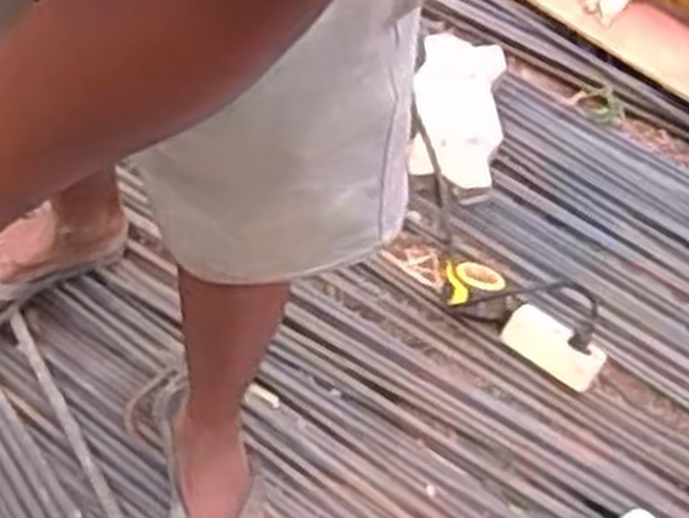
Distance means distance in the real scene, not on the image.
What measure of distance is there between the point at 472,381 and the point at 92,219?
1.671 feet

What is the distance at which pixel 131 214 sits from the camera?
1.429 metres

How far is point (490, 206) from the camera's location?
1592mm

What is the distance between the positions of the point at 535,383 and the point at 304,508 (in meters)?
0.334

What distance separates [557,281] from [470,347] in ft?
0.544

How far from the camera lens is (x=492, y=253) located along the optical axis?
1.527 metres

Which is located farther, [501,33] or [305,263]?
[501,33]

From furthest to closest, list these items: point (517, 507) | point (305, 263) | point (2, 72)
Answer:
point (517, 507)
point (305, 263)
point (2, 72)

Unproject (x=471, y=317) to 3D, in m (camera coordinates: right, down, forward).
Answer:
(0.158, 0.071, 1.471)

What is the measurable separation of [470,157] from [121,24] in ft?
3.632

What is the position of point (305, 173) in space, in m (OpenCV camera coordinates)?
(-0.026, -0.056, 0.744)

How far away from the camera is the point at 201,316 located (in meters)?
1.051

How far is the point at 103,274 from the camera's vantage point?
1.402 meters

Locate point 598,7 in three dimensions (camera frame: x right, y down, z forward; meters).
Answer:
(0.360, -0.359, 1.633)

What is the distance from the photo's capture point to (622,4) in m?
1.622

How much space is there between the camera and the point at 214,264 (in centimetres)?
87.0

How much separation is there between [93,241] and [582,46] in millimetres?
763

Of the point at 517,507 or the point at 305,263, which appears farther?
the point at 517,507

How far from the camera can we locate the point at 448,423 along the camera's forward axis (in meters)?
1.417

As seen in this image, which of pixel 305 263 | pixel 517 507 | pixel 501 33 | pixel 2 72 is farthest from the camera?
pixel 501 33

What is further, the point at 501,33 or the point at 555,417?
the point at 501,33

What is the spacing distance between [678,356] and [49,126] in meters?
1.216

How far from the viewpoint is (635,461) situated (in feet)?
4.739
